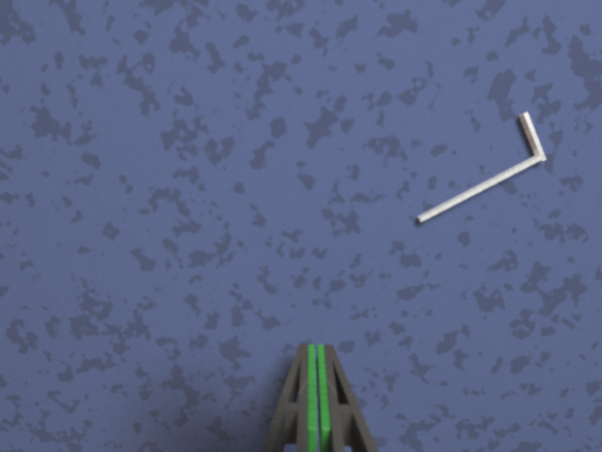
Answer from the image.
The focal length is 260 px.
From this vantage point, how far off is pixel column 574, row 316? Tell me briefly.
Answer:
Around 11.2 centimetres.
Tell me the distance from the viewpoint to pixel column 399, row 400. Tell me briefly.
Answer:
Depth: 11.8 centimetres.
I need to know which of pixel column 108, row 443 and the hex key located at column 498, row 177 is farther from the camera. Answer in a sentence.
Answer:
Pixel column 108, row 443 sits farther back.
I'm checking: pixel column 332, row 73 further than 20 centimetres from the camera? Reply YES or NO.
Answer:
NO
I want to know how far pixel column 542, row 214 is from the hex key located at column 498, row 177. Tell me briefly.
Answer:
~2.7 centimetres
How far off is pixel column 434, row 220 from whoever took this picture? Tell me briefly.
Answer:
10.7 centimetres or so.
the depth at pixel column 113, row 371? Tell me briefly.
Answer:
11.8 centimetres or so.
